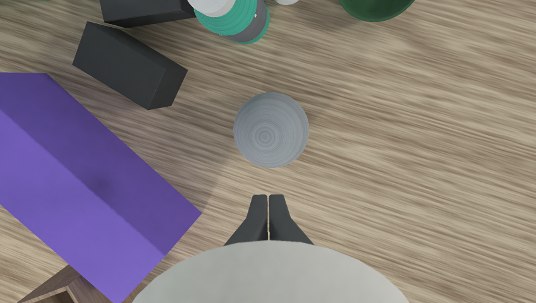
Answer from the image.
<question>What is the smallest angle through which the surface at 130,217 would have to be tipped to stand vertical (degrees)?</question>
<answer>0 deg</answer>
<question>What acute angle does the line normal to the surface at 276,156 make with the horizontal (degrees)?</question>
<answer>54 deg</answer>
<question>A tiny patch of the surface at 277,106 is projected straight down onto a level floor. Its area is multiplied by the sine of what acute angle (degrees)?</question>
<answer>41 deg</answer>
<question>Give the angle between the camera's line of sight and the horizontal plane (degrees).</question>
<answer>74 deg</answer>
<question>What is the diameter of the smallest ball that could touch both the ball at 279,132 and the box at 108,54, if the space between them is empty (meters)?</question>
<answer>0.070 metres</answer>
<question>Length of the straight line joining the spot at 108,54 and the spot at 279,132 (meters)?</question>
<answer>0.164 metres</answer>
